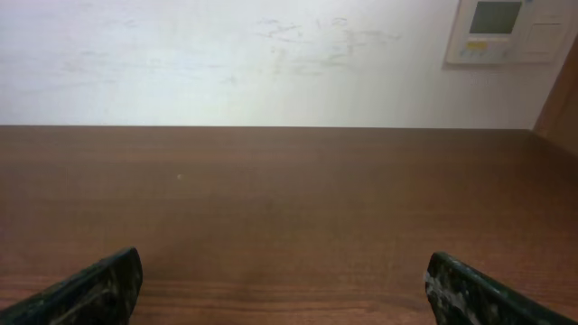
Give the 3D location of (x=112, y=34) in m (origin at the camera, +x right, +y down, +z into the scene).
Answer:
(-0.318, -0.231, 0.530)

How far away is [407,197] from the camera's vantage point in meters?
0.419

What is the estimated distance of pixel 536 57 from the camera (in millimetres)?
566

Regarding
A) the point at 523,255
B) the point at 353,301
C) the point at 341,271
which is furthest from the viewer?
the point at 523,255

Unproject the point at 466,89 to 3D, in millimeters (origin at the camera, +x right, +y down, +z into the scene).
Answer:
(370, -147, 600)

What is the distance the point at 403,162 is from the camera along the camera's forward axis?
50.9cm

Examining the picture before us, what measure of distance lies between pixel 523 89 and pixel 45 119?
3.263ft

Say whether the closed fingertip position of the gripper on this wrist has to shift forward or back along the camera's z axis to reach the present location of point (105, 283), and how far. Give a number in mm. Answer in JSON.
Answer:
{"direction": "back", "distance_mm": 19}

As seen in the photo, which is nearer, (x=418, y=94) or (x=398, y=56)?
(x=398, y=56)

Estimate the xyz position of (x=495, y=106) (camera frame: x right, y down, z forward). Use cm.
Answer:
(44.5, -11.6, 62.0)

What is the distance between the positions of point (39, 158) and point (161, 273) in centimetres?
37.0

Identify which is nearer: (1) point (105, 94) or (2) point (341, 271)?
(2) point (341, 271)

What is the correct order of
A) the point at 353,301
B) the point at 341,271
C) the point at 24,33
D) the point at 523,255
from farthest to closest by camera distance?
the point at 24,33 → the point at 523,255 → the point at 341,271 → the point at 353,301

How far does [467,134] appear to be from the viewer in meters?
0.616

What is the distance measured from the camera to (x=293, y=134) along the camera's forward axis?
591 mm

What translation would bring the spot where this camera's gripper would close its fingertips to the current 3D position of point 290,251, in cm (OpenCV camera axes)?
(0.4, 6.5, 23.0)

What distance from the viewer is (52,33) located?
0.526m

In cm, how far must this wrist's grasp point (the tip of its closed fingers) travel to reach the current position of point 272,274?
21.9

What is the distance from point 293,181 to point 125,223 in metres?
0.230

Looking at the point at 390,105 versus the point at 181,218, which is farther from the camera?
the point at 390,105

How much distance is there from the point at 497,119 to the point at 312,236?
1.799ft

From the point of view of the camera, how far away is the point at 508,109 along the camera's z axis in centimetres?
62.4

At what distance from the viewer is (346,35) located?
1.780ft

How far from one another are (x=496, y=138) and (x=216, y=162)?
56.4 cm

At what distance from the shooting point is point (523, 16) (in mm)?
524

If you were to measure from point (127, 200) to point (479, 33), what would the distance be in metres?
0.656

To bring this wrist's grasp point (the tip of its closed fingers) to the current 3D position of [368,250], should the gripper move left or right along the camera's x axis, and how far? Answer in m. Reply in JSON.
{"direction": "right", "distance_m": 0.093}
